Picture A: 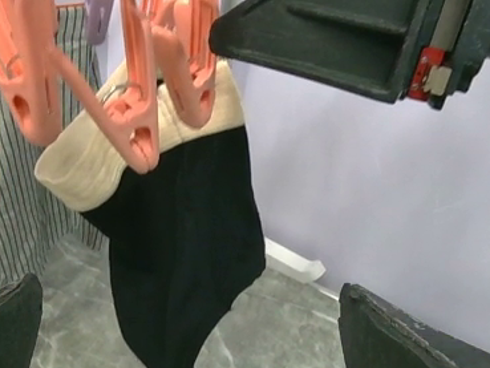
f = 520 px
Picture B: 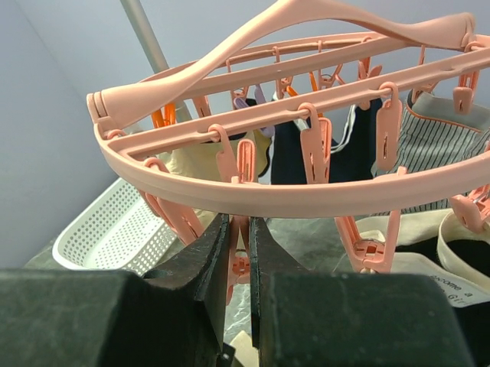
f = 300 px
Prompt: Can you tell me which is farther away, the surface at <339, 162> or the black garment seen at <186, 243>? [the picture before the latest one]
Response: the surface at <339, 162>

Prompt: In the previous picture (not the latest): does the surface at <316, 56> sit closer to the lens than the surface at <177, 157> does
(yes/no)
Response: yes

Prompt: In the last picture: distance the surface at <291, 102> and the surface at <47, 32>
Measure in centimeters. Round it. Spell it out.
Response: eighty-five centimetres

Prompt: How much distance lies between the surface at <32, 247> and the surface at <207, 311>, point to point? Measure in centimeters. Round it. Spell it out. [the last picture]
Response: ninety-two centimetres

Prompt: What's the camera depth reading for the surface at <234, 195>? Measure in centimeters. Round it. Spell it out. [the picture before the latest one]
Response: thirty-three centimetres

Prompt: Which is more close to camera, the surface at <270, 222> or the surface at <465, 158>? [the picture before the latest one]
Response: the surface at <465, 158>

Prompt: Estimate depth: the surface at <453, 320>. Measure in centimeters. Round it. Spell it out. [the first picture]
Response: sixty-two centimetres

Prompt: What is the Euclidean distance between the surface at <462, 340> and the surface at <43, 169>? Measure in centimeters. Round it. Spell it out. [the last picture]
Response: ninety-six centimetres

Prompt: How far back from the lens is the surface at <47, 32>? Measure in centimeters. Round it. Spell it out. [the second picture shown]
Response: seventy-four centimetres

